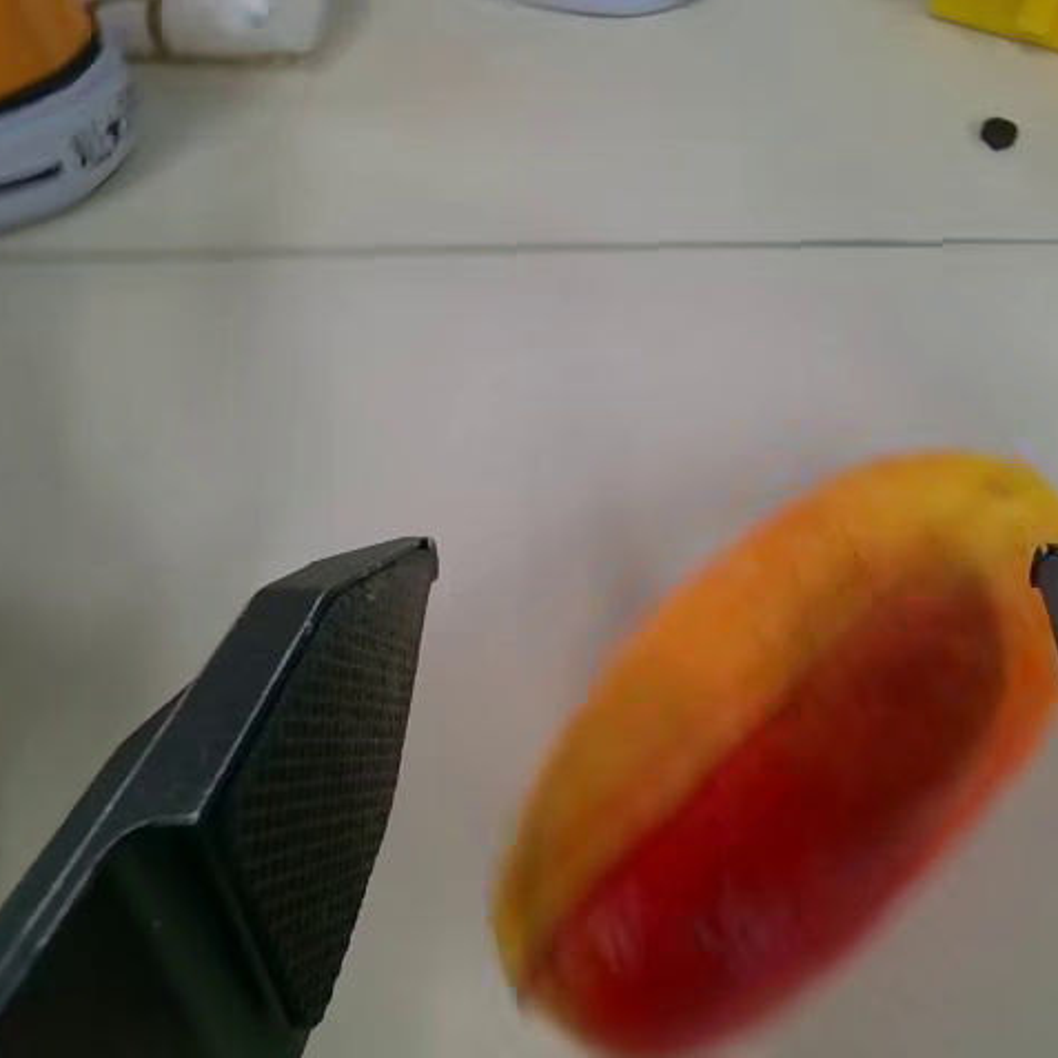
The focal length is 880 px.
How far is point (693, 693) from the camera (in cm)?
10.5
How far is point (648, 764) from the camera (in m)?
0.101
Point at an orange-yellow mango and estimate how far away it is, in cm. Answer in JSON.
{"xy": [804, 737], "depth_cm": 10.0}
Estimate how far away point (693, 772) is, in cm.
9.8
